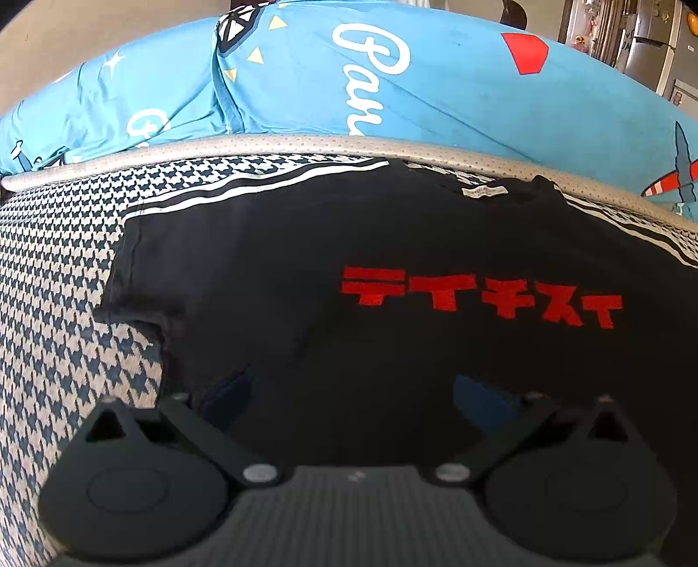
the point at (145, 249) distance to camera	0.23m
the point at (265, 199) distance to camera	0.26m
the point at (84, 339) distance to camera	0.19m
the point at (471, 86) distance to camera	0.28m
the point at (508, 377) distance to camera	0.17m
